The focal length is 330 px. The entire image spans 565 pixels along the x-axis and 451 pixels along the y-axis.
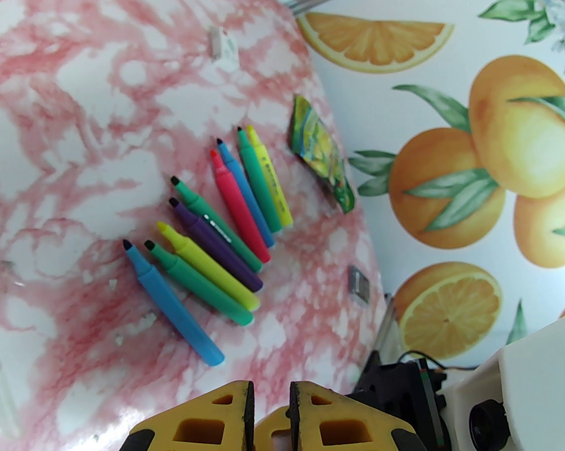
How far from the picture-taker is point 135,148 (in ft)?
0.743

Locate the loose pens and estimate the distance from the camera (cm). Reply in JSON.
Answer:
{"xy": [201, 252], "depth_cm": 24.8}

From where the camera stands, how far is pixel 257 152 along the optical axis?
0.347 meters

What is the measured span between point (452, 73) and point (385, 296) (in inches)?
20.76

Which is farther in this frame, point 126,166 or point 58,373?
point 126,166

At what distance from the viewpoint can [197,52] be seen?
309 mm

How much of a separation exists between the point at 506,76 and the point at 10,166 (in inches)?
30.64

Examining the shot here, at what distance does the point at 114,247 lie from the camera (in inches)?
7.78

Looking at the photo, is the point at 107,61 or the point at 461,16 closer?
the point at 107,61

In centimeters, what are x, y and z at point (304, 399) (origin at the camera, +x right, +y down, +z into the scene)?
(0.6, 4.4, 7.7)

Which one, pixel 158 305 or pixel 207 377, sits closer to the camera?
pixel 158 305

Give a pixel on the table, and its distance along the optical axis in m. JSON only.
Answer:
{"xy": [39, 99], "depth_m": 0.158}

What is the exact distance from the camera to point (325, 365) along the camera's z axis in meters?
0.414

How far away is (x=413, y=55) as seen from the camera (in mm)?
593

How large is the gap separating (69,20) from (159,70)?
0.102 metres

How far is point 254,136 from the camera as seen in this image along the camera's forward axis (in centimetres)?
35.1

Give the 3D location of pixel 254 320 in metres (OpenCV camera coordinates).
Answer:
(-0.026, 0.089, 0.306)

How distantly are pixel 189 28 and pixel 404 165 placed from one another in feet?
1.722

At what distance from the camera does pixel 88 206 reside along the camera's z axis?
0.185 m
